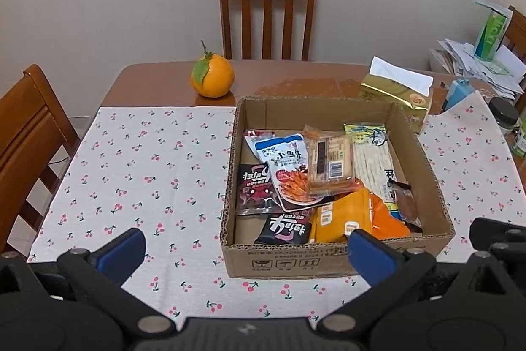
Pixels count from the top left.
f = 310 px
I need to know which of the cardboard box at (246,259) and the orange at (211,78) is farther from the camera.
the orange

Can I get the width of the orange at (211,78)?
roughly 7.8 centimetres

